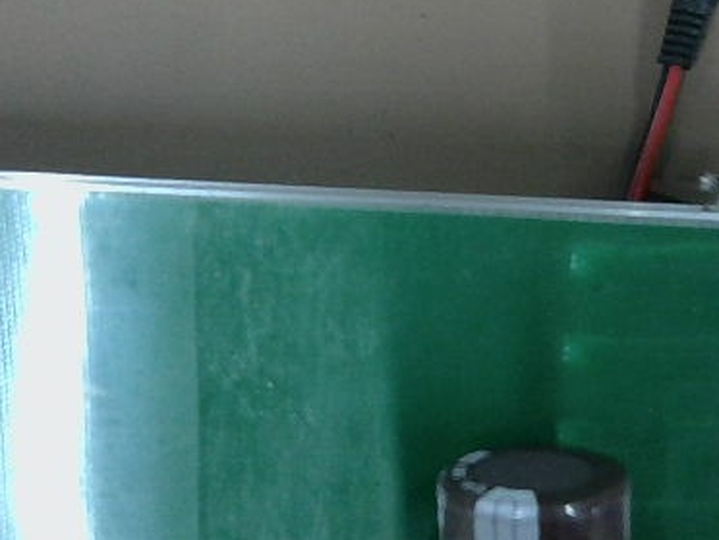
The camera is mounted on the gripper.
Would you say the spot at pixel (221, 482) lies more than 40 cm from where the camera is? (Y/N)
N
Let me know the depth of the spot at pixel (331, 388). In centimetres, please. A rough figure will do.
About 16 cm.
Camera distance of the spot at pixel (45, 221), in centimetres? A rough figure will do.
That's 16 cm.
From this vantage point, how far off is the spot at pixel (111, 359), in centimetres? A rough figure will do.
Roughly 16 cm from the viewpoint.
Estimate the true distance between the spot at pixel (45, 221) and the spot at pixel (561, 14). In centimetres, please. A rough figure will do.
I get 12 cm.
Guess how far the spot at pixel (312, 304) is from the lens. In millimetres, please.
I'd estimate 155 mm.
